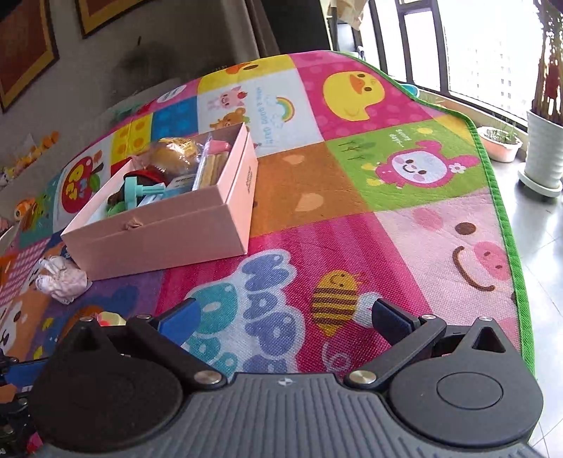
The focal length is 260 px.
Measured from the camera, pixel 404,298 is 15.3 centimetres away.
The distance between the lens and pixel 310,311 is 16.2 centimetres.
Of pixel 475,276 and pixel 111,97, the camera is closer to pixel 475,276.
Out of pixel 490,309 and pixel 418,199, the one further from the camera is pixel 418,199.
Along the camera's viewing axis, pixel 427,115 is 36.1 centimetres out.
